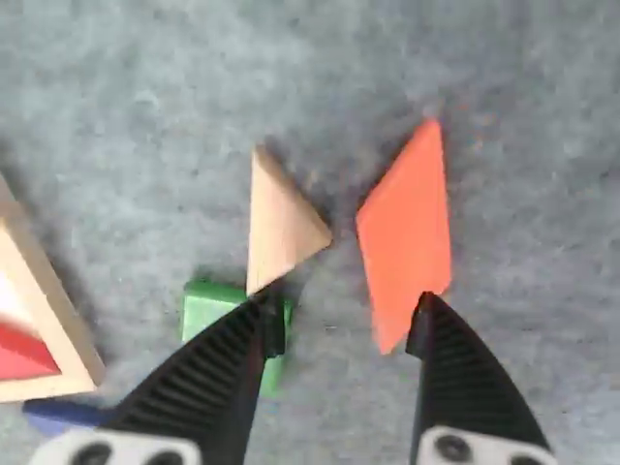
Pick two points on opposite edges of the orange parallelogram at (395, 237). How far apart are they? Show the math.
Physical size ≈ 2.8 cm
Opposite edges: (358, 240), (449, 233)
Size in the image = sqrt((449 - 358)^2 + (240 - 233)^2) = 91 px
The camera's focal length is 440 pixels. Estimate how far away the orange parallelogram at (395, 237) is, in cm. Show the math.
Depth = focal length * physical size / size in the image = 440 * 2.8 / 91 = 13.5 cm
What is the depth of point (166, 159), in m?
0.132
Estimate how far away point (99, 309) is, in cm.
15.7
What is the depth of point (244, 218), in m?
0.138
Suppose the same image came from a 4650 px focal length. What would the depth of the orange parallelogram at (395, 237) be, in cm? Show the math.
Depth = focal length * physical size / size in the image = 4650 * 2.8 / 91 = 143.1 cm
